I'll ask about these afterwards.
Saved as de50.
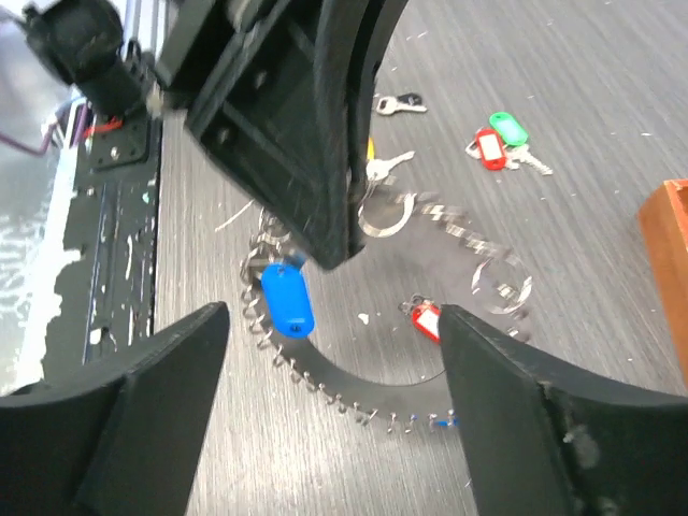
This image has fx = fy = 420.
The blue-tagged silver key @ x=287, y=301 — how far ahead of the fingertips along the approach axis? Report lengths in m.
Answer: 0.035 m.
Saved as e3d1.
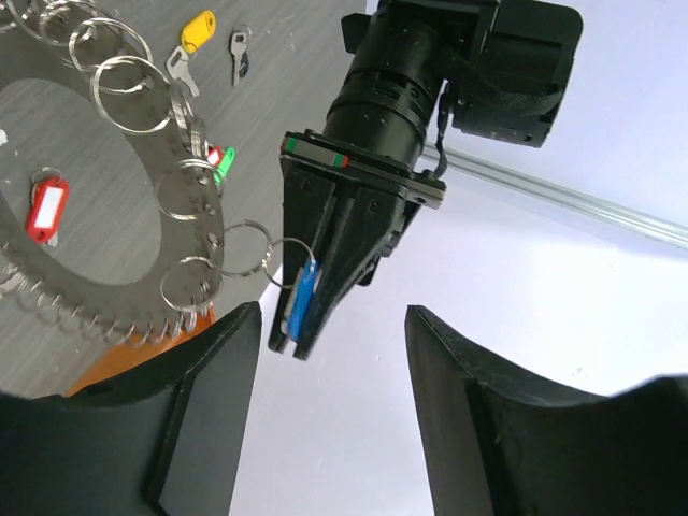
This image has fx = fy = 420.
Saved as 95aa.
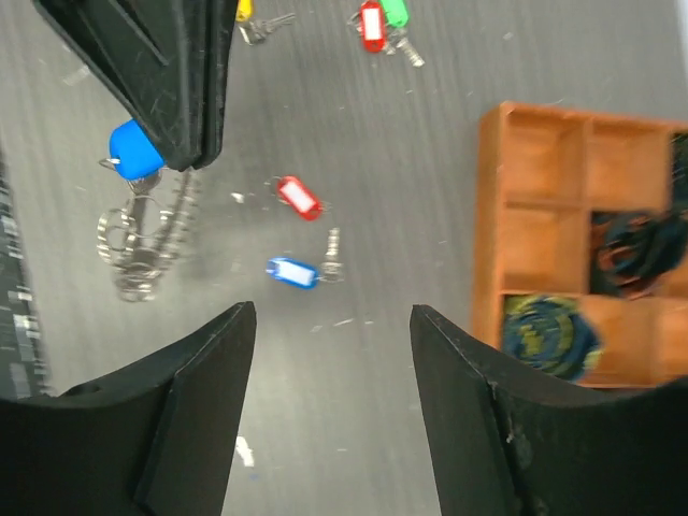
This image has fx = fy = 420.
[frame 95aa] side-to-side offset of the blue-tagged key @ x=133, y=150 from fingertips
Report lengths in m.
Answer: Left 0.080 m.
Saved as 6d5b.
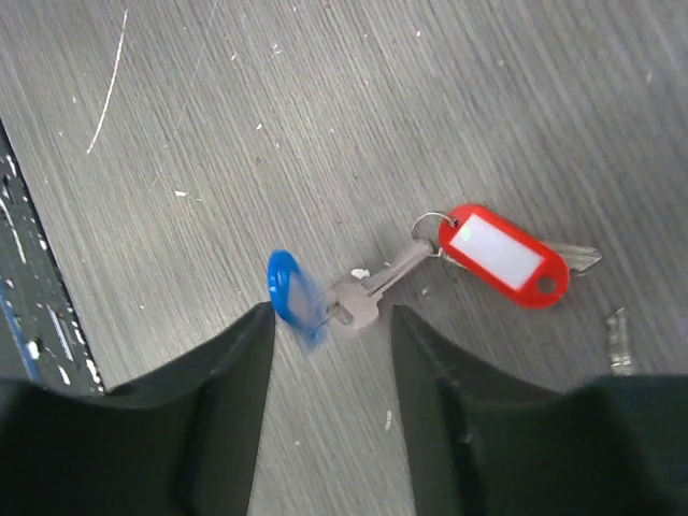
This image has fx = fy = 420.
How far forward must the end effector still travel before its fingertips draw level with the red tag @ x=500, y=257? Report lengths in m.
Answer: 0.017 m.
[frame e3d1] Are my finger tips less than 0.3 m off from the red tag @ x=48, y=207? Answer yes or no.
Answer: Yes.
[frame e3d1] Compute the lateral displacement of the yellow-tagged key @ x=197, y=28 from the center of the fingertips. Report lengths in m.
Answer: Left 0.119 m.
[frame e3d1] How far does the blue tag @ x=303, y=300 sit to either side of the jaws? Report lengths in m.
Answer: Left 0.012 m.
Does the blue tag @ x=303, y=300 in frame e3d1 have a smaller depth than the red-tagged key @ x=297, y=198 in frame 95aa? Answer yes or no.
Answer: Yes.
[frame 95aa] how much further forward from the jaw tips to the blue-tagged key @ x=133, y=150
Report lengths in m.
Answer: 0.060 m.
